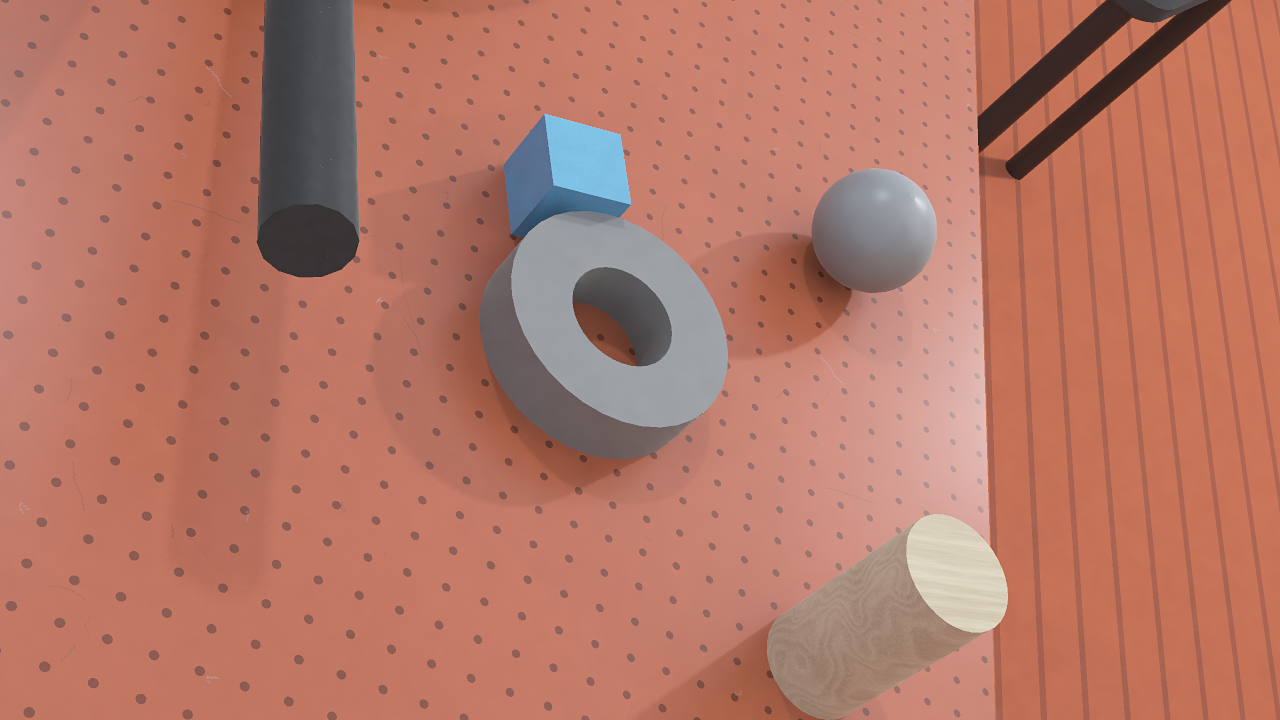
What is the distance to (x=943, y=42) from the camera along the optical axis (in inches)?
27.01

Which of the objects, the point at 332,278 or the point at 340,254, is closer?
the point at 340,254

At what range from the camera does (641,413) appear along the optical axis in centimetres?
47.7

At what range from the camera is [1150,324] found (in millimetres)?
2143

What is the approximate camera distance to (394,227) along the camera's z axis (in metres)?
0.490

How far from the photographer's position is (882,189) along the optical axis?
55.4cm

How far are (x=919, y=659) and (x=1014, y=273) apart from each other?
5.400ft

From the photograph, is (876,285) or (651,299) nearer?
(651,299)

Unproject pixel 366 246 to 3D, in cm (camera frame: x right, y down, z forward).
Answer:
(-7.4, -3.1, 48.2)

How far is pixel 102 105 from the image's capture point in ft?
1.506

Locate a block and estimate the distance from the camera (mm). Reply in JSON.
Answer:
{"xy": [565, 173], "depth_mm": 500}

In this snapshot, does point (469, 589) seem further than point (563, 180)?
No

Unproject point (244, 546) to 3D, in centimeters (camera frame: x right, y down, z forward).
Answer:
(-9.3, 4.4, 41.6)

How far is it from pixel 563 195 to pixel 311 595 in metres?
0.141

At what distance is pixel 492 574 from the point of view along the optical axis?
0.449m

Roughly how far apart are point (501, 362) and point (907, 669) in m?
0.134

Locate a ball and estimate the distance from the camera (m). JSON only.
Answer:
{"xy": [874, 230], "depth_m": 0.550}

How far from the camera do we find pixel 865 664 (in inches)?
18.03

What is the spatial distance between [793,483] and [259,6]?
0.206m
